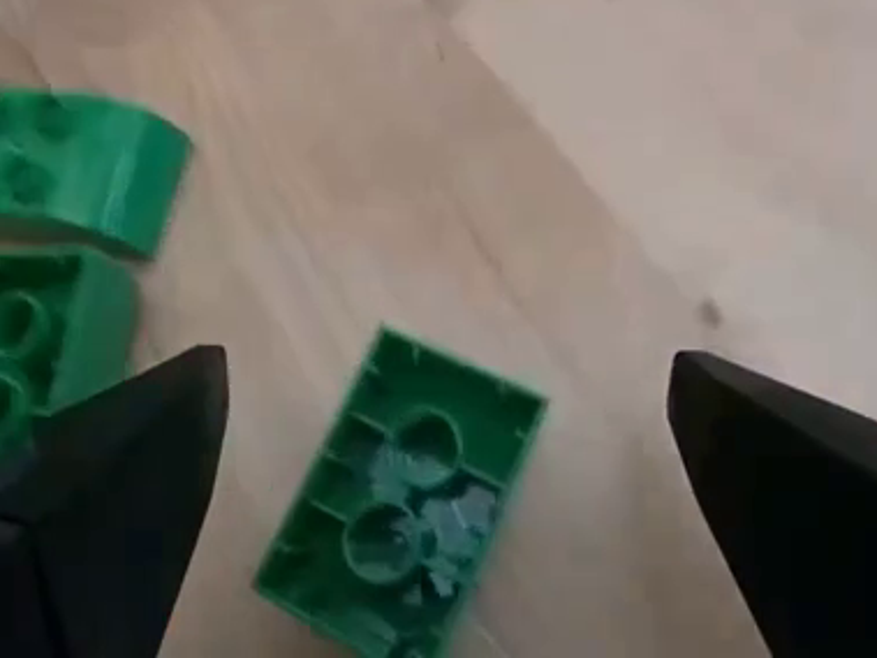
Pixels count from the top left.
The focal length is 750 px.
Operator: Is the upturned green block within a radius of 7 cm around the gripper fingertips?
Robot: Yes
